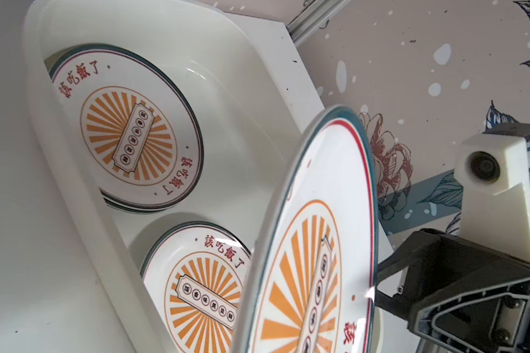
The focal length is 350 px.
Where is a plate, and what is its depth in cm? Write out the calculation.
Location: (130, 111)
Edge pixels: (98, 44), (170, 206)
Size in the image = sqrt((170 - 98)^2 + (206 - 44)^2) = 177 px
Physical size ≈ 18.0 cm
Distance = focal length * physical size / size in the image = 350 * 18.0 / 177 = 35.6 cm
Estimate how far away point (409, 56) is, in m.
0.72
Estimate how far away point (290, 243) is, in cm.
13.5
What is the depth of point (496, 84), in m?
0.64
